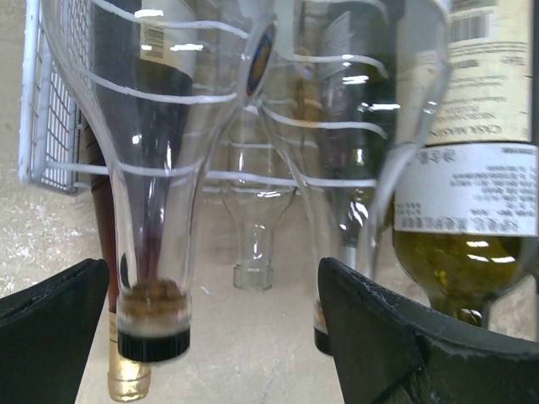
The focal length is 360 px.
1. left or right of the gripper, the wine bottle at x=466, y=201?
right
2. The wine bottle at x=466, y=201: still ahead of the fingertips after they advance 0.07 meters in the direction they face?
no
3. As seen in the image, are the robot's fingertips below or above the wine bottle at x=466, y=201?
below
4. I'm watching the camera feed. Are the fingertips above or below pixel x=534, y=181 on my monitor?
below
